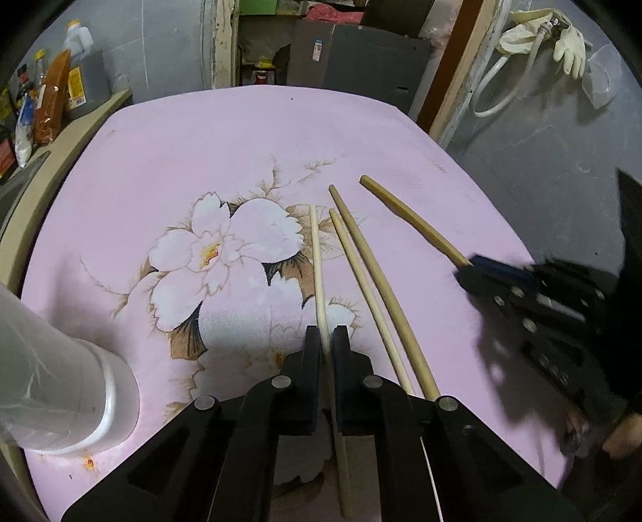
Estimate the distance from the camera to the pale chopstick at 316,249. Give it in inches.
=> 6 inches
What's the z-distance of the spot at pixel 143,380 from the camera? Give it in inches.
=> 4 inches
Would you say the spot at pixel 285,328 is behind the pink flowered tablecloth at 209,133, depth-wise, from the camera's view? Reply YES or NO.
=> NO
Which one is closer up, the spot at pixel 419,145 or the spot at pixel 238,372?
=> the spot at pixel 238,372
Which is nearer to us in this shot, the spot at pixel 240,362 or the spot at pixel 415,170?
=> the spot at pixel 240,362
